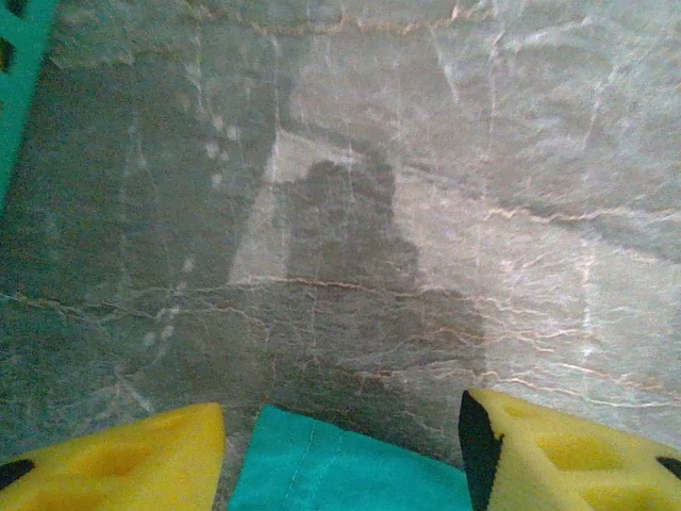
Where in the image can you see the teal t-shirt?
[341,479]

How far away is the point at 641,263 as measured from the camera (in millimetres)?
103

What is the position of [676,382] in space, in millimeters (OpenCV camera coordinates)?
(88, 32, 107)

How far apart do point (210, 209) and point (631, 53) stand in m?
0.11

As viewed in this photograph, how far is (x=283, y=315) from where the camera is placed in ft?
0.34

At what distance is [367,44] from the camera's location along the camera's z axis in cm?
9.7

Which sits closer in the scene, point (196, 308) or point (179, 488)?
point (179, 488)

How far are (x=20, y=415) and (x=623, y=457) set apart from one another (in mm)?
133

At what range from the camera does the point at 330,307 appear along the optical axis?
10.4cm

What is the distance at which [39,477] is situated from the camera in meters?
0.06

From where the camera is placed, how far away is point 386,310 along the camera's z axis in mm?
104

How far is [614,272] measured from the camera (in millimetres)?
103

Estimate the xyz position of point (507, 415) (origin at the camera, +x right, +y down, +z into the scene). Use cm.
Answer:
(3.2, 2.9, 7.7)

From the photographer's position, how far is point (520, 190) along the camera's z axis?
101 millimetres

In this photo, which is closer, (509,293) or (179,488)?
(179,488)

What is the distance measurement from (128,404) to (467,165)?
0.10m

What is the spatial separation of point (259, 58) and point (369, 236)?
0.05m
